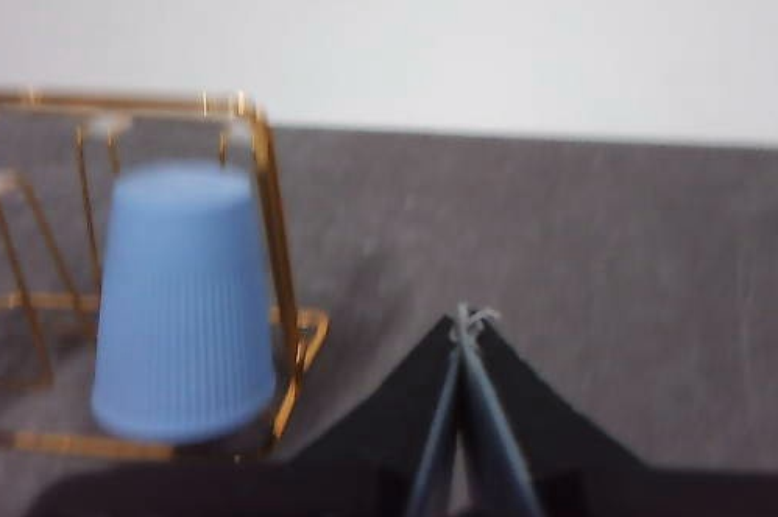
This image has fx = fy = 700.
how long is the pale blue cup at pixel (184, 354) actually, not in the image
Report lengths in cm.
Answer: 12.5 cm
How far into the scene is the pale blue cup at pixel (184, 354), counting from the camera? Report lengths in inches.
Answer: 11.8 in
